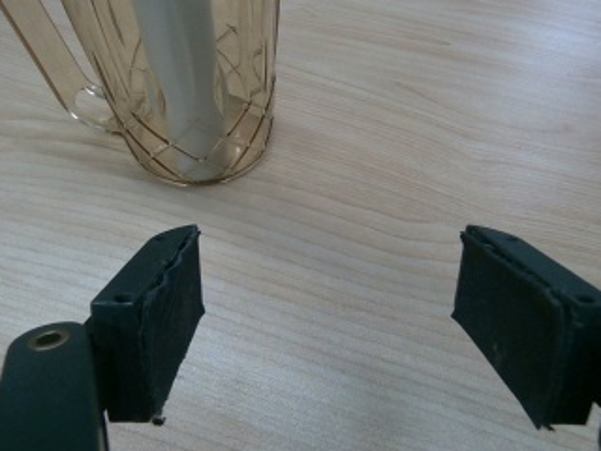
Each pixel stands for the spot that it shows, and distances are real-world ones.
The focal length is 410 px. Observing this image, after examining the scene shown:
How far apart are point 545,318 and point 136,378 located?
7.1cm

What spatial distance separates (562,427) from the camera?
121mm

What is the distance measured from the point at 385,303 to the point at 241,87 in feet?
0.330

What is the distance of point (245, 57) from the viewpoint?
0.151 m

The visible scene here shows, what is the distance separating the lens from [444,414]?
134 mm

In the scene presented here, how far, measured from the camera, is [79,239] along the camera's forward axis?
166 mm

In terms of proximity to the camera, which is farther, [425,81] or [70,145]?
[425,81]

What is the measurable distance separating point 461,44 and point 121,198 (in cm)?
23.1

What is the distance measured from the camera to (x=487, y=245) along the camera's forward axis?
0.302ft

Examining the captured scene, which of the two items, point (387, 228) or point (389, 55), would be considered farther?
point (389, 55)

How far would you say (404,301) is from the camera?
158 mm

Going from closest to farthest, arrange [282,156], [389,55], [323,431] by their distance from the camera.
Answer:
[323,431] < [282,156] < [389,55]

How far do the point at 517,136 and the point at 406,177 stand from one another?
7.2 cm

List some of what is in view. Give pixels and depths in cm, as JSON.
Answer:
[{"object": "cup", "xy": [186, 85], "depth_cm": 14.8}]

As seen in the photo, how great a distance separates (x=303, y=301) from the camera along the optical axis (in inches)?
6.11

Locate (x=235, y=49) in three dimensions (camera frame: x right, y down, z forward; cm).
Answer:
(-2.3, -6.3, 14.6)

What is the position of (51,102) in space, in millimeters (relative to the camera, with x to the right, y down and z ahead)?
(-133, -66, 214)

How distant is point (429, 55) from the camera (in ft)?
0.848
